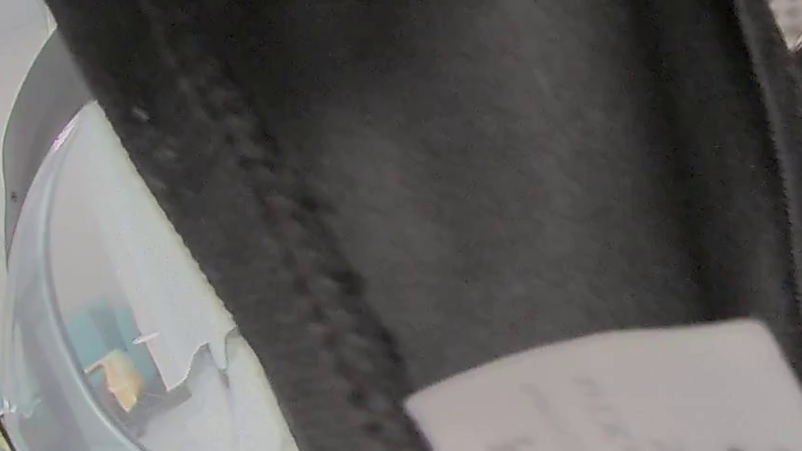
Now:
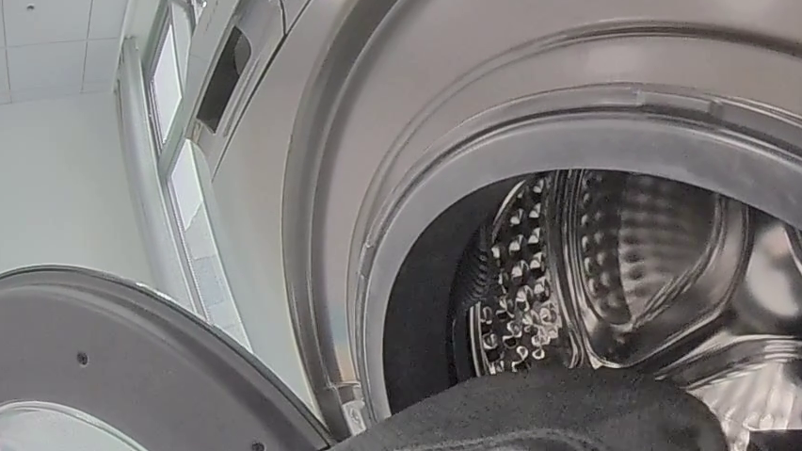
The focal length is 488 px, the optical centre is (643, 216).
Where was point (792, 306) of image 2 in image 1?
out of view
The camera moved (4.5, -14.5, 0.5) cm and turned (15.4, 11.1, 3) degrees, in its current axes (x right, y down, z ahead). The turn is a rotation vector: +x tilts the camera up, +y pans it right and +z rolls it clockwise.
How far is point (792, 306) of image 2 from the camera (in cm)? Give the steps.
Match in image 1: out of view, so can't triangulate
Depth by eye ≈ 41.5 cm
